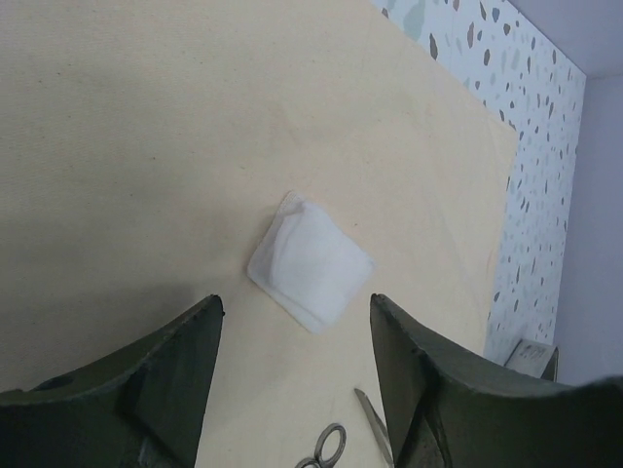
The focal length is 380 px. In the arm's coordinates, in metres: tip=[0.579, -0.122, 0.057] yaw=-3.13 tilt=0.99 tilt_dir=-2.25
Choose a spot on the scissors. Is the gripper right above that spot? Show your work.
Scissors: at (336, 428)
Spot straight below the gripper: (244, 282)
Gap right in the image ≈ 0.069 m
Gap up in the image ≈ -0.109 m
Image right, in the arm's axes = (cos(yaw), sin(yaw)) = (cos(-3.13), sin(-3.13)) = (-1.000, -0.012)
Image up, in the arm's axes = (-sin(yaw), cos(yaw)) = (0.012, -1.000)
Move = gap right * image right + gap up * image up = 0.069 * (-1.000, -0.012) + (-0.109) * (0.012, -1.000) = (-0.070, 0.108) m
Target = tip + move = (0.579, -0.122) + (-0.070, 0.108) = (0.509, -0.014) m
Length of the move = sqrt((-0.070)^2 + 0.108^2) = 0.129 m
Lined up (within 0.02 m)? 0.129 >= 0.02, so no
